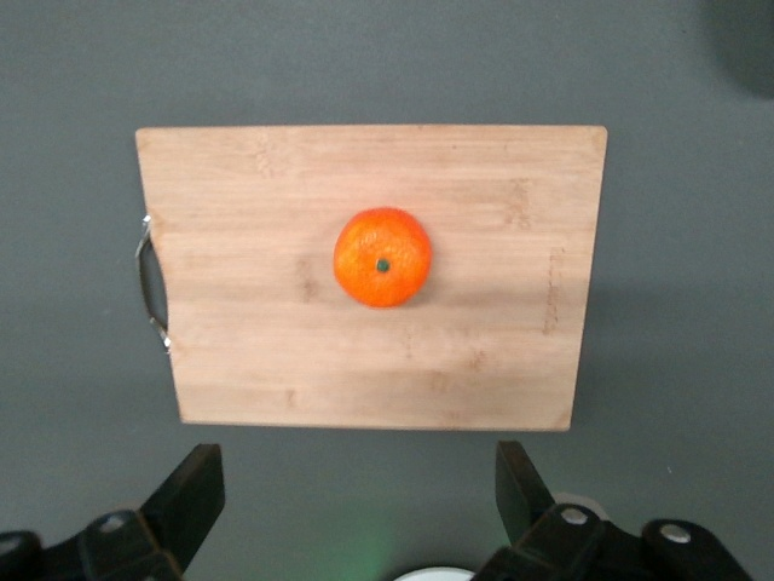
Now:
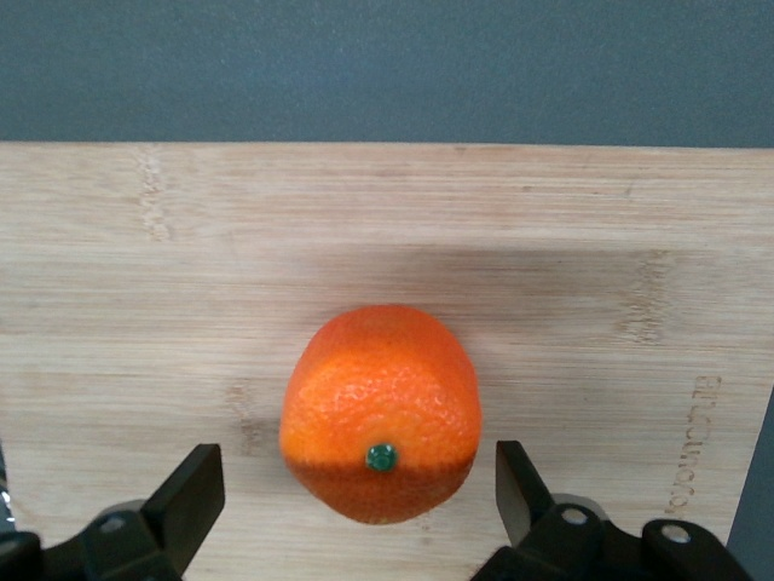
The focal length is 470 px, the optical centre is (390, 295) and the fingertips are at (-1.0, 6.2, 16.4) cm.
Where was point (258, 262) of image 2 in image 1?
[317, 188]
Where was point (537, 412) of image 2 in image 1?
[467, 271]
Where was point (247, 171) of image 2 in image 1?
[313, 140]
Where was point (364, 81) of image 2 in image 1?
[372, 94]
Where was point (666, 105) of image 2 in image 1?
[526, 104]
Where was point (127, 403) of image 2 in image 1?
[241, 272]
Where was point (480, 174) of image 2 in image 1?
[430, 140]
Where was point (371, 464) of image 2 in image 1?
[378, 268]
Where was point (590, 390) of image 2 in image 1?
[494, 257]
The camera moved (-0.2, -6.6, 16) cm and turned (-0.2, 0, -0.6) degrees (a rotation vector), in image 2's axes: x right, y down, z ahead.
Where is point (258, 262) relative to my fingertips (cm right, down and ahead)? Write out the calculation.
In image 1: (317, 188)
Lens distortion: small
Corrected for the turn = (317, 188) rotated by (0.2, 0, 0.6) degrees = (318, 186)
Parallax in y = 186 - 262 = -76 px
Pixels from centre = 186 - 295 = -109 px
Depth = (focal length · move down - pixels from centre · move ahead) / parallax = (470 · (-6.6) - (-109) · 16) / (-76) = (-3102 - (-1744)) / (-76) = -1358 / (-76) = 17.9 cm
Right of the camera = (x - centre x) · depth / focal length = (258 - 390) · 17.9 / 470 = -5.0 cm
Down from the camera = (y - centre y) · depth / focal length = (262 - 295) · 17.9 / 470 = -1.3 cm
From the fingertips = (right, down, depth) - fingertips = (-5.0, -1.3, 17.9) - (-1.0, 6.2, 16.4) = (-4.0, -7.5, 1.5) cm
Between the fingers? no
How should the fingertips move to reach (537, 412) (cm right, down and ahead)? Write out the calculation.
In image 1: (467, 271)
Lens distortion: small
Corrected for the turn = (467, 271) rotated by (0.2, 0, 0.6) degrees = (467, 270)
Parallax in y = 270 - 412 = -142 px
Pixels from centre = 270 - 295 = -25 px
Depth = (focal length · move down - pixels from centre · move ahead) / parallax = (470 · (-6.6) - (-25) · 16) / (-142) = (-3102 - (-400)) / (-142) = -2702 / (-142) = 19.0 cm
Right of the camera = (x - centre x) · depth / focal length = (537 - 390) · 19.0 / 470 = 5.9 cm
Down from the camera = (y - centre y) · depth / focal length = (412 - 295) · 19.0 / 470 = 4.7 cm
From the fingertips = (right, down, depth) - fingertips = (5.9, 4.7, 19.0) - (-1.0, 6.2, 16.4) = (6.9, -1.5, 2.6) cm
Between the fingers? no
